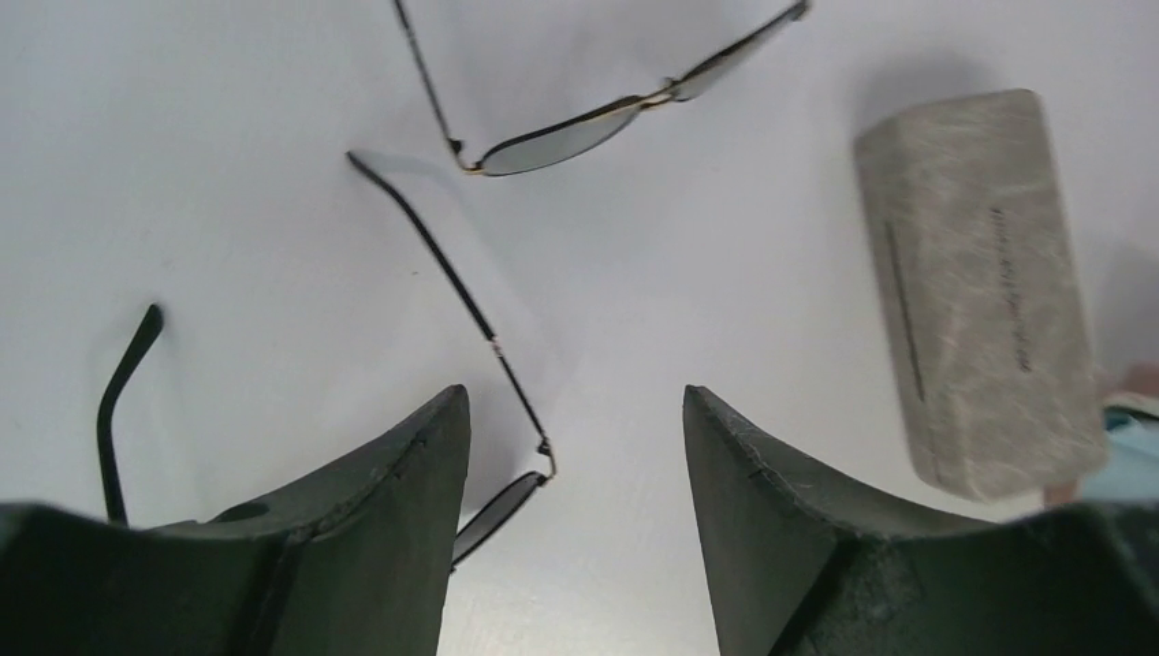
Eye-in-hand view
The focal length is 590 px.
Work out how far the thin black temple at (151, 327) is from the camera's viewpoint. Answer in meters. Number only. 0.221
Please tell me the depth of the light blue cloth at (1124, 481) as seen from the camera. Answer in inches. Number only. 10.6
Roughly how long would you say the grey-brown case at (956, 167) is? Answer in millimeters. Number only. 157
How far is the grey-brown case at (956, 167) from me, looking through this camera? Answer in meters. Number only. 0.228
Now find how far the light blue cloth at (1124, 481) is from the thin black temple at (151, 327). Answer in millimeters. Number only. 422
